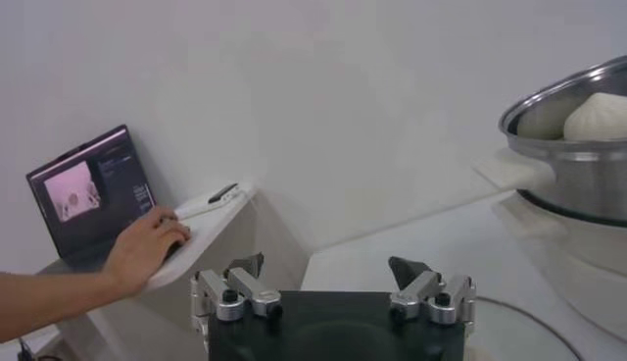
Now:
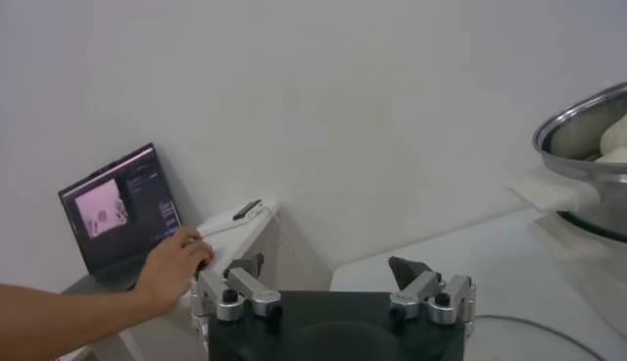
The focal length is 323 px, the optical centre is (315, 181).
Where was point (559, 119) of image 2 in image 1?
[526, 103]
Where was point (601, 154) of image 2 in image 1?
[564, 138]
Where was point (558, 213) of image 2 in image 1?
[518, 191]
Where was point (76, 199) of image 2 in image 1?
[45, 182]
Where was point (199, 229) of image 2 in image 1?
[174, 211]
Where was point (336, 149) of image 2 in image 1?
[313, 133]
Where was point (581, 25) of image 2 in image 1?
[552, 13]
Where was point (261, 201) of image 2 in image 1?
[237, 185]
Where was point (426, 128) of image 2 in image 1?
[402, 114]
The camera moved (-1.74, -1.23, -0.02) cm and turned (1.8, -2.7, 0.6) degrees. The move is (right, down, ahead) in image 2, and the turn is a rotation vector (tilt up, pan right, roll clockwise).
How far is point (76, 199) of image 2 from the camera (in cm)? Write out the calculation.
In image 1: (45, 182)
Lens distortion: small
With the camera's turn undone = (45, 182) rotated by (-1.8, 2.7, -0.6) degrees = (70, 195)
Parallax in x = 70 - 76 = -6 px, too small to triangulate
Depth by eye: about 83.7 cm
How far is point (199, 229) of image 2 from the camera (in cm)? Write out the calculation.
In image 1: (174, 211)
Lens distortion: small
With the camera's turn undone = (174, 211) rotated by (-1.8, 2.7, -0.6) degrees = (192, 222)
Parallax in x = 192 - 199 = -7 px, too small to triangulate
Depth by eye: about 75.4 cm
